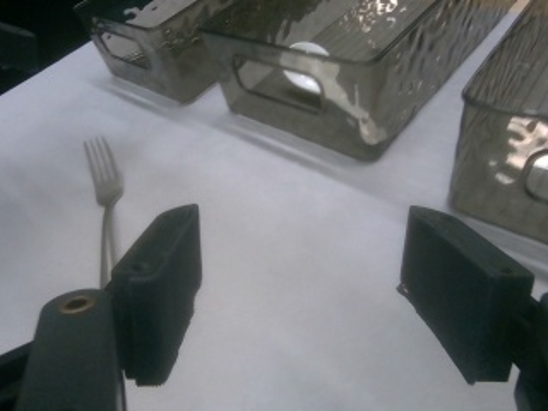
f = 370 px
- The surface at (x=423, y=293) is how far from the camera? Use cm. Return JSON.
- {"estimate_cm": 9.1}
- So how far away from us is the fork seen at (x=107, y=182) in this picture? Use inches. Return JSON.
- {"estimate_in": 12.1}
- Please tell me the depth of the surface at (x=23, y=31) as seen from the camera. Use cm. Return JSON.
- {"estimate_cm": 23.3}
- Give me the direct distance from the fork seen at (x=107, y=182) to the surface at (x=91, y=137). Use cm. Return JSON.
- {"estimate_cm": 8.1}
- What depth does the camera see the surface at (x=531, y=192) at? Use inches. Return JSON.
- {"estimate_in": 6.9}
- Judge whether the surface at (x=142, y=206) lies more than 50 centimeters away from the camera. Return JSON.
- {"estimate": false}
